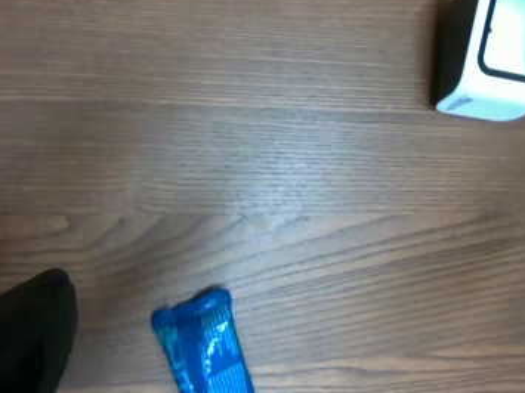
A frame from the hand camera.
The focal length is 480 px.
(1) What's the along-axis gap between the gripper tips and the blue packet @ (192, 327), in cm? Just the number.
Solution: 18.3
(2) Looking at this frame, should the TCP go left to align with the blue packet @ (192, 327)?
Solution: yes
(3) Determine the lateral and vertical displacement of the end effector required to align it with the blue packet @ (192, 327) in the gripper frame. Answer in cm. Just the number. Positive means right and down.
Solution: (-9.6, 21.7)
